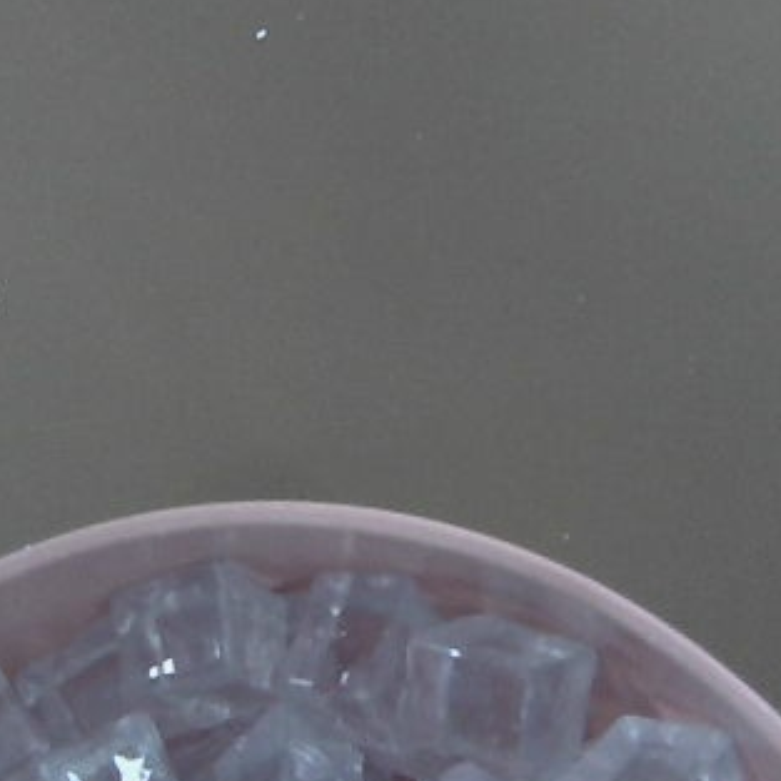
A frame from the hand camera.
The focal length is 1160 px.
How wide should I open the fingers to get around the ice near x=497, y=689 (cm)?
Approximately 2.9 cm.
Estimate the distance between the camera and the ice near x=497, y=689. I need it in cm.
Approximately 18.5 cm.
